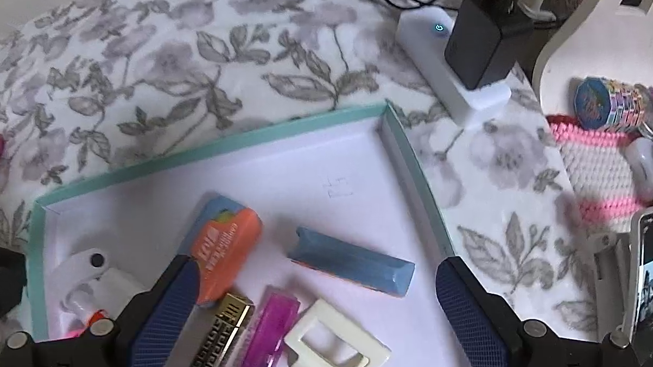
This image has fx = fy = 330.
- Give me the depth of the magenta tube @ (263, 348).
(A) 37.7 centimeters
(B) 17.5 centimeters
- (B) 17.5 centimeters
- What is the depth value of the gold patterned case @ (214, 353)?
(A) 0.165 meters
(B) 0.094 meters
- (A) 0.165 meters
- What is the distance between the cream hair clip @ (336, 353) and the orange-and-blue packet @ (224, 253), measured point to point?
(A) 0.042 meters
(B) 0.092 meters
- (B) 0.092 meters
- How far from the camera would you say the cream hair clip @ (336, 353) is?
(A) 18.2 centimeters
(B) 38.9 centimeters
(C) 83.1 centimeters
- (A) 18.2 centimeters
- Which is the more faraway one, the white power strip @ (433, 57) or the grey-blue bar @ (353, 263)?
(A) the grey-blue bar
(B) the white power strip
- (B) the white power strip
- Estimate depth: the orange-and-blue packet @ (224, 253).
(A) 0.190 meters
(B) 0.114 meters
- (A) 0.190 meters
